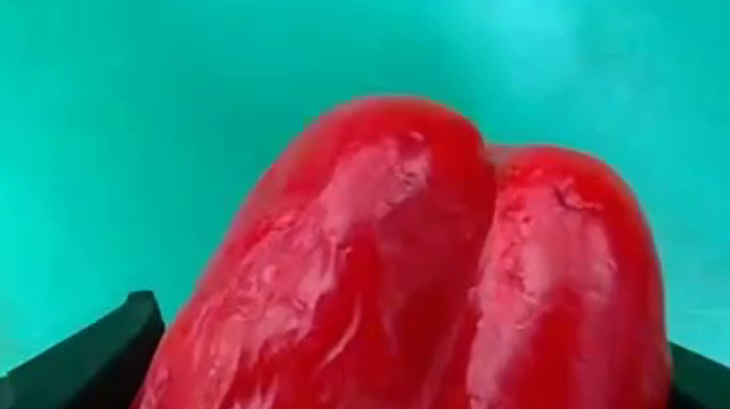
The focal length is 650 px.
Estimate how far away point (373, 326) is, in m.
0.069
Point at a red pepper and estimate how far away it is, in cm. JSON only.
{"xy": [399, 406], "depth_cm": 6.8}
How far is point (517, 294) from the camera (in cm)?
7.1
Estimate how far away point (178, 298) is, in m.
0.197
